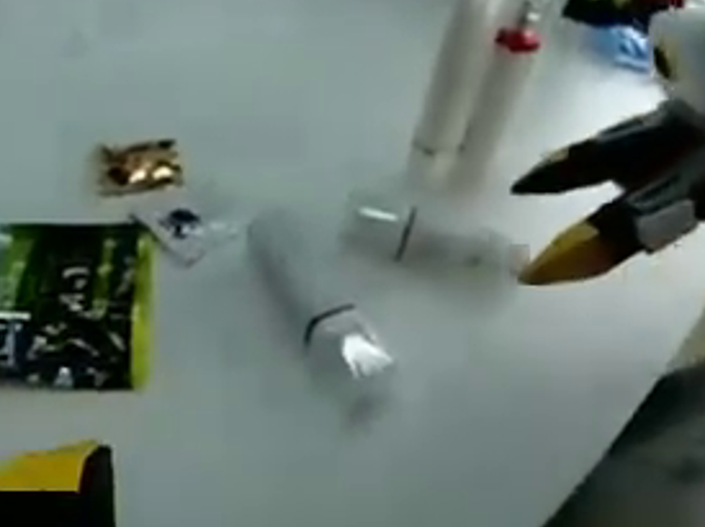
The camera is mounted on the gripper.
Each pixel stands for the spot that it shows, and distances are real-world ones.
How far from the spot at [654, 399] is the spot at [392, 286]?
19.3 cm.
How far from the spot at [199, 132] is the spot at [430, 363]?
26.2 cm.
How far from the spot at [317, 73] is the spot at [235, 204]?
24.4 cm.
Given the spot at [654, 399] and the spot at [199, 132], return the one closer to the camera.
The spot at [654, 399].
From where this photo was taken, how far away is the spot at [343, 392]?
27.4 cm.
